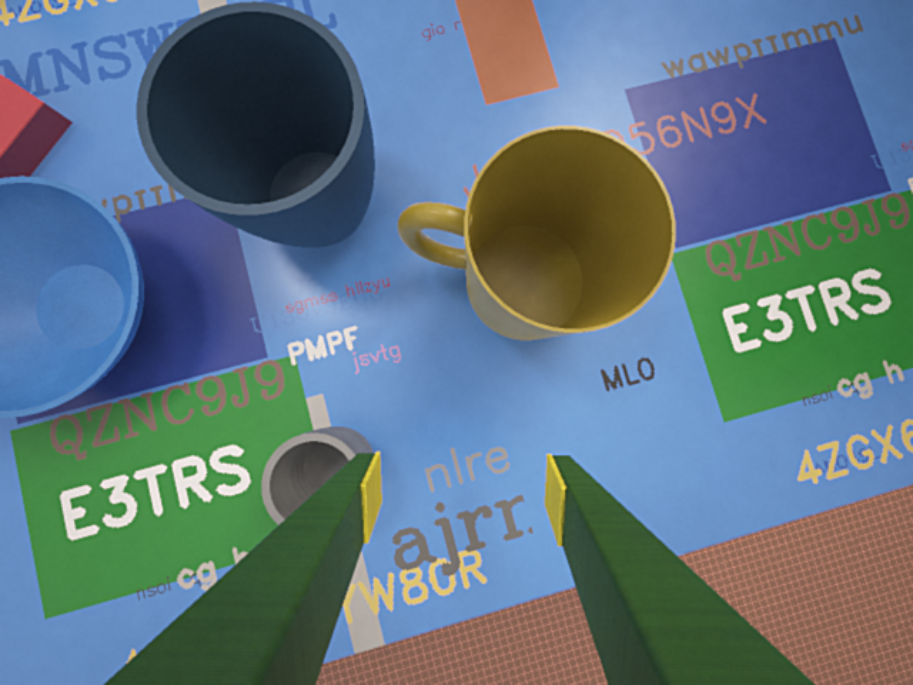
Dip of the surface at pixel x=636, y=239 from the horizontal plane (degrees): 87°
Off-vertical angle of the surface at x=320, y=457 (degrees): 90°
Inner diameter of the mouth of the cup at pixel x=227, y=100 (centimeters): 7.3 cm
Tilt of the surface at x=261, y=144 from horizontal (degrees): 75°
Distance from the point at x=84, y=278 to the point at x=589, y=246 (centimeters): 26.1 cm
